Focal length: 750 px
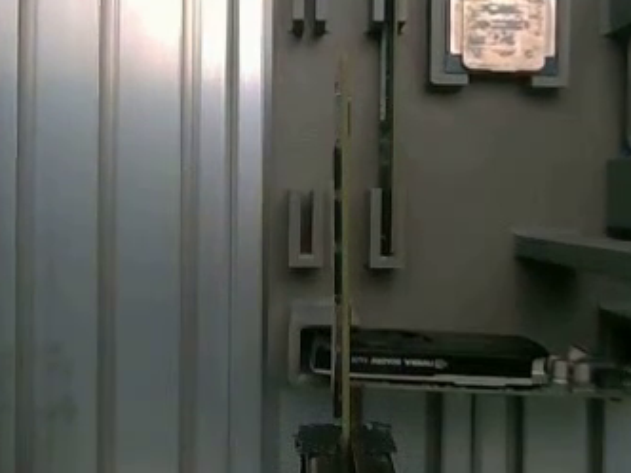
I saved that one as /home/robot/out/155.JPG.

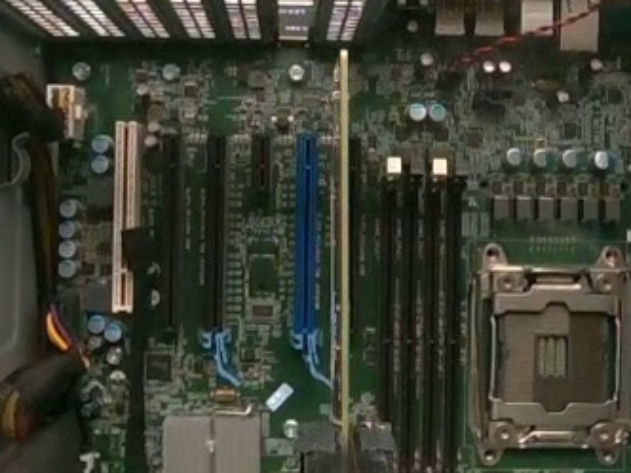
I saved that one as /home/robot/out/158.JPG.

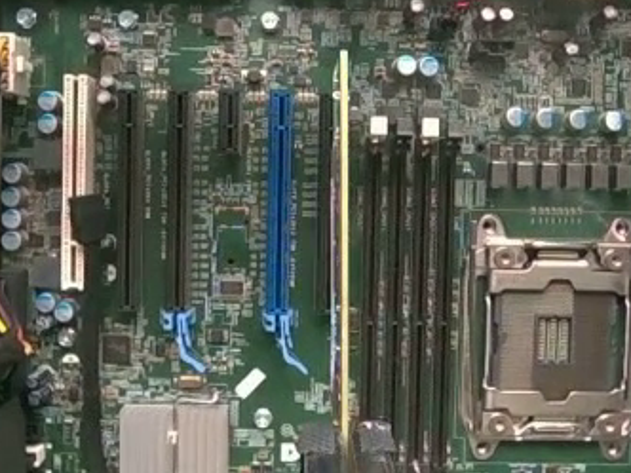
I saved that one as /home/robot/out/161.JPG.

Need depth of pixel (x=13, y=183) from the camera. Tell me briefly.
In camera coordinates, pixel (x=13, y=183) has a depth of 11.9 inches.
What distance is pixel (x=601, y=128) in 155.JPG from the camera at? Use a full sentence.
Pixel (x=601, y=128) in 155.JPG has a depth from the camera of 14.1 inches.
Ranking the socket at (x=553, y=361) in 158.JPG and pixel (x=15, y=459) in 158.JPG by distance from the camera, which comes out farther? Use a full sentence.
Given the socket at (x=553, y=361) in 158.JPG and pixel (x=15, y=459) in 158.JPG, the farther one from the lens is the socket at (x=553, y=361) in 158.JPG.
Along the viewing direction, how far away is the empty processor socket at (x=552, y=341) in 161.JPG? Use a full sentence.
The camera's distance to the empty processor socket at (x=552, y=341) in 161.JPG comes out to 12.4 inches.
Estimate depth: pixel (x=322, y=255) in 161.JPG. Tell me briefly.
The depth of pixel (x=322, y=255) in 161.JPG is 12.1 inches.
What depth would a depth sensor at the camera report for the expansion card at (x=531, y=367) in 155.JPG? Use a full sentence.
The distance from the camera to the expansion card at (x=531, y=367) in 155.JPG is 11.4 inches.
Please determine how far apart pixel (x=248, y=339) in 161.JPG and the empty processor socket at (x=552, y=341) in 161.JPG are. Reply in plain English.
Straight-line distance, pixel (x=248, y=339) in 161.JPG to the empty processor socket at (x=552, y=341) in 161.JPG: 5.0 inches.
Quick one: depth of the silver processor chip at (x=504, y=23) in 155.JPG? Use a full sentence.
The silver processor chip at (x=504, y=23) in 155.JPG appears at a camera distance of 13.4 inches.
